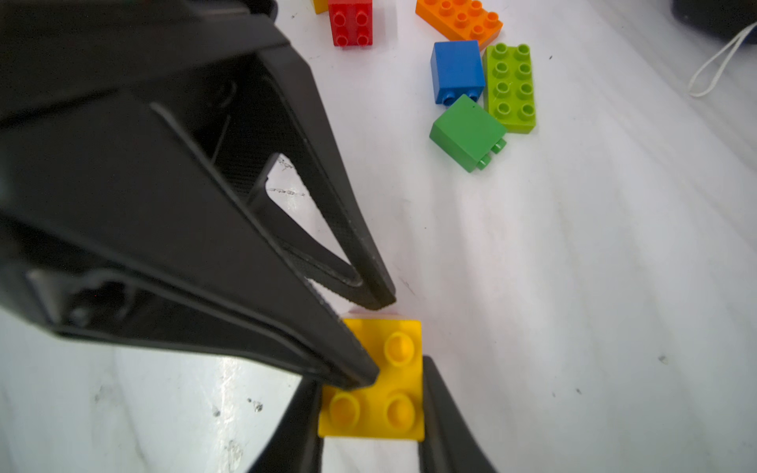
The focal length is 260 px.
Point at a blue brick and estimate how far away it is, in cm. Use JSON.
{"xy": [455, 56], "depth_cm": 18.7}
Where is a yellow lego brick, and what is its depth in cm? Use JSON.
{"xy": [379, 411], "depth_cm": 7.6}
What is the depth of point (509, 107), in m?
0.18
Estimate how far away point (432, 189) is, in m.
0.18
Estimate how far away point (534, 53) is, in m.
0.21
